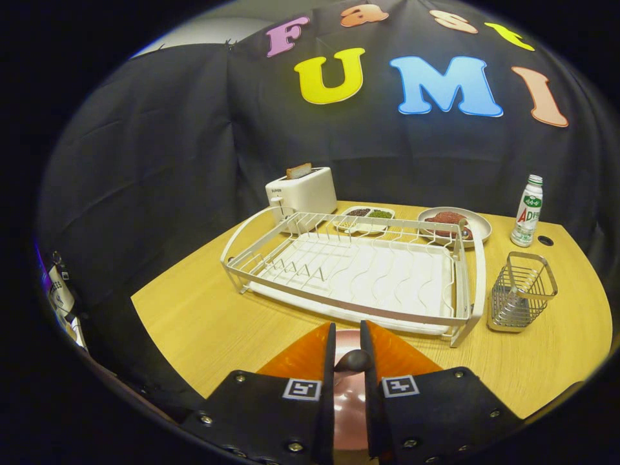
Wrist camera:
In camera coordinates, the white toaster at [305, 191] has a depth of 55.4 cm.
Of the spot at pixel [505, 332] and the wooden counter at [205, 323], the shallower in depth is the spot at pixel [505, 332].
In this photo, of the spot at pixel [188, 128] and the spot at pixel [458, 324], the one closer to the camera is the spot at pixel [458, 324].
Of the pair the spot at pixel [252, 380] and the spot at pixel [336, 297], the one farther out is the spot at pixel [336, 297].
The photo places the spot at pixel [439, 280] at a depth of 30.4 cm.
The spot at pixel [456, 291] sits 27.3 cm from the camera.
